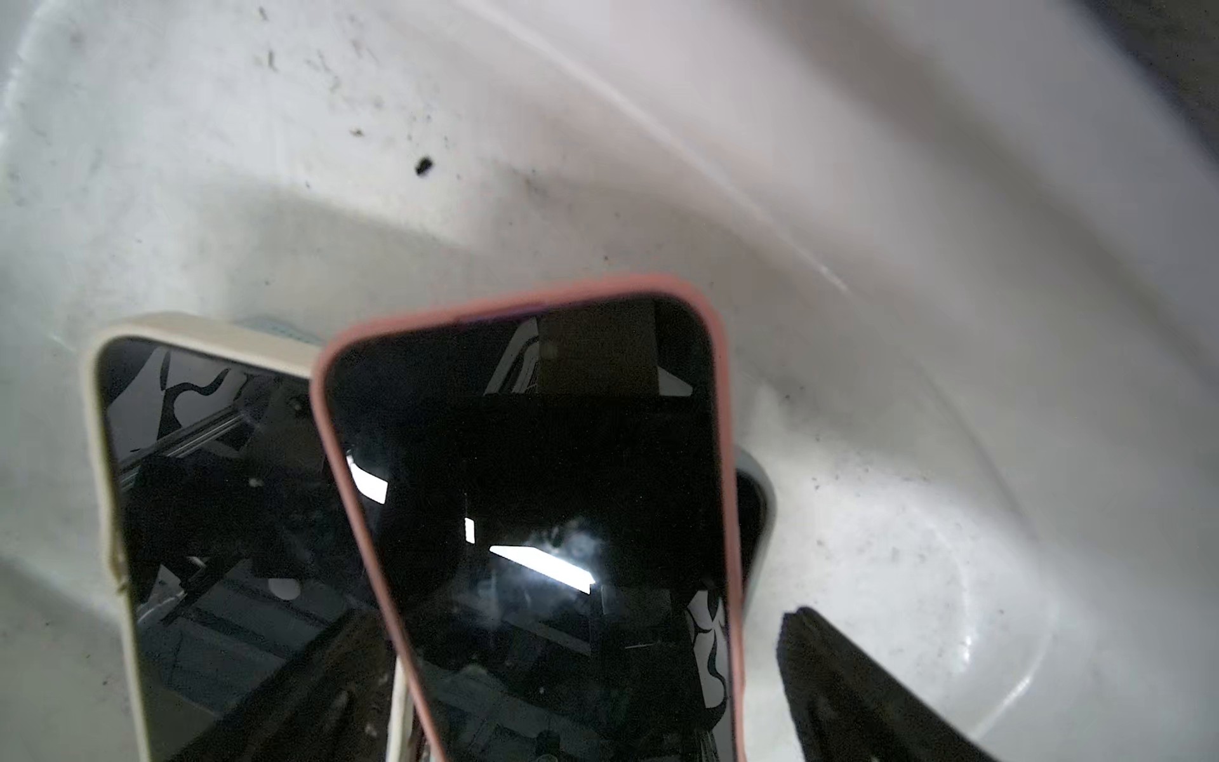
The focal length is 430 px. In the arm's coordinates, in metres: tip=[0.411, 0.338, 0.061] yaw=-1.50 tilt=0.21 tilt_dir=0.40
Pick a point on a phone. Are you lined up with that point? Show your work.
Phone: at (556, 538)
Where the gripper would land: (597, 618)
Gap right in the image ≈ -0.009 m
Gap up in the image ≈ 0.019 m
Image right, in the arm's axes = (cos(yaw), sin(yaw)) = (cos(-1.50), sin(-1.50)) = (0.071, -0.997)
Image up, in the arm's axes = (-sin(yaw), cos(yaw)) = (0.997, 0.071)
Move = gap right × image right + gap up × image up = -0.009 × (0.071, -0.997) + 0.019 × (0.997, 0.071) = (0.018, 0.010) m
New position = tip + move = (0.411, 0.338) + (0.018, 0.010) = (0.429, 0.348) m
Distance to move = √(0.018² + 0.010²) = 0.021 m
Lined up (within 0.02 m)? 0.021 ≥ 0.02, so no
